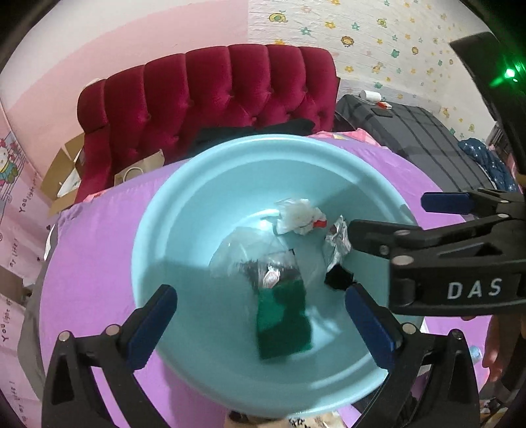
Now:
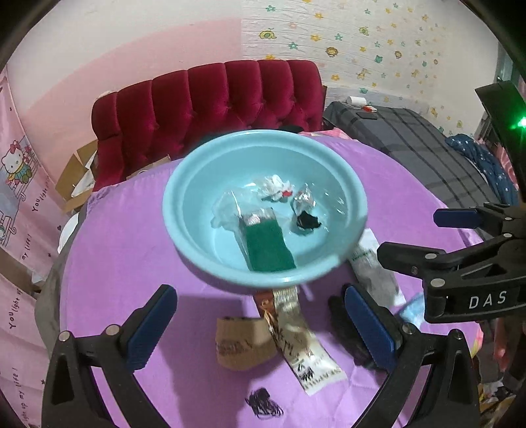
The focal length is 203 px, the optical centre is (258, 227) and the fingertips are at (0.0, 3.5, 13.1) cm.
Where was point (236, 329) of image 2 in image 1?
out of view
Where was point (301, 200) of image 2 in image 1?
[335, 244]
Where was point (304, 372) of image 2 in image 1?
out of view
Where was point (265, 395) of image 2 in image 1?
out of view
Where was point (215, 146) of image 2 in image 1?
[213, 159]
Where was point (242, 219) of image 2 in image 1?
[253, 272]
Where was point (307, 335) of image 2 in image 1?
[330, 417]
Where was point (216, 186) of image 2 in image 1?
[216, 213]
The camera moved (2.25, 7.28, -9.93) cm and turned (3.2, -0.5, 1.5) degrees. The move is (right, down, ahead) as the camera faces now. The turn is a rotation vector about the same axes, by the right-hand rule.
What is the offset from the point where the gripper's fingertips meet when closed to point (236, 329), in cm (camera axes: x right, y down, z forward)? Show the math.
Same point in image 1: out of view, so can't triangulate
Depth by eye ≈ 19.7 cm
Right of the camera ≈ -2.4 cm
Down from the camera ≈ 10.8 cm
Offset = (right, down, depth) − fingertips = (-2.4, 10.8, 19.7) − (0.0, 3.5, 13.1) = (-2.4, 7.3, 6.6) cm
Between the fingers? no
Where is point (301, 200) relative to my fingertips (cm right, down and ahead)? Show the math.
Same point in image 1: (335, 244)
Lens distortion: small
Without the rotation = (335, 244) rotated by (-3.2, 0.5, -1.5) degrees = (338, 253)
Parallax in y = 253 − 200 = 53 px
Pixels from centre = 253 − 227 = 26 px
Depth = (focal length × move down − pixels from centre × move ahead) / parallax = (203 × 7.28 − 26 × (-9.93)) / 53 = (1477.84 − (-258.18)) / 53 = 1736.02 / 53 = 32.8 cm
Right of the camera = (x − centre x) × depth / focal length = (301 − 258) × 32.8 / 203 = 6.9 cm
Down from the camera = (y − centre y) × depth / focal length = (200 − 227) × 32.8 / 203 = -4.4 cm
Offset = (right, down, depth) − fingertips = (6.9, -4.4, 32.8) − (0.0, 3.5, 13.1) = (6.9, -7.9, 19.7) cm
Between the fingers? no
